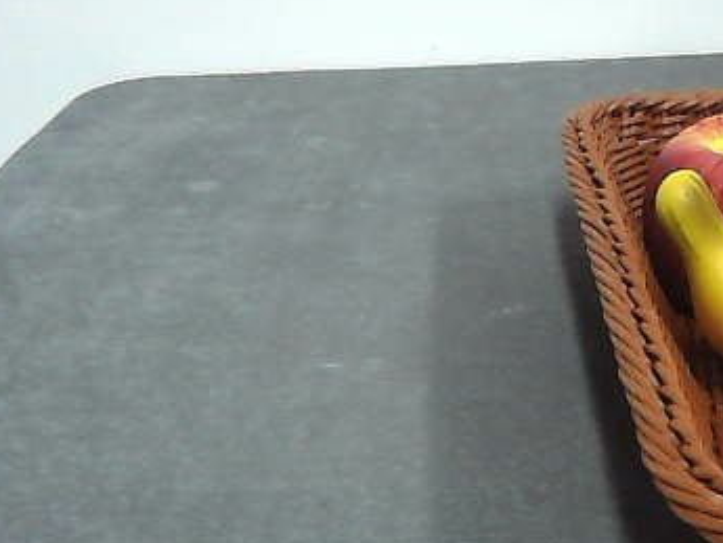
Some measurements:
Input: Compare the depth of point (x=510, y=206) and point (x=294, y=158); which is closer to the camera?
Output: point (x=510, y=206)
Input: I'm wondering how far point (x=32, y=149) is from point (x=577, y=309). Report lengths in cm. Round it. Digits only.
Output: 39
Input: Please determine how far apart point (x=577, y=527) and point (x=294, y=158) are. Report lengths in cm. Round it. Digits only.
Output: 35
Input: Work out how far point (x=577, y=309) is from the camera's viewpoint. Report lengths in cm. Round it. Digits only.
Output: 40
Input: How far does the camera sit from point (x=675, y=367) (cm)? Round it. Digits only.
Output: 27
Input: Which is the more distant of point (x=577, y=527) and point (x=694, y=493)?
Output: point (x=577, y=527)
